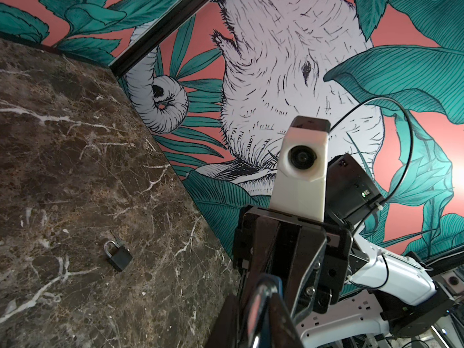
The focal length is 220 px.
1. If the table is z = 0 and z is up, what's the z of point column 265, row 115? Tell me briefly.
It's 311 mm up.
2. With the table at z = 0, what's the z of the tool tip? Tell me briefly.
I'd estimate 292 mm.
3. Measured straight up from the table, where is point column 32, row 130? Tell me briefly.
It's 0 mm up.
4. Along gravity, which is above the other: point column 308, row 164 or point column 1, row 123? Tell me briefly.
It's point column 308, row 164.
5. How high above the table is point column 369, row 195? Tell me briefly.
Its height is 386 mm.
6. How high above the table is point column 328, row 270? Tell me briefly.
Its height is 318 mm.
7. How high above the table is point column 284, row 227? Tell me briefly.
Its height is 303 mm.
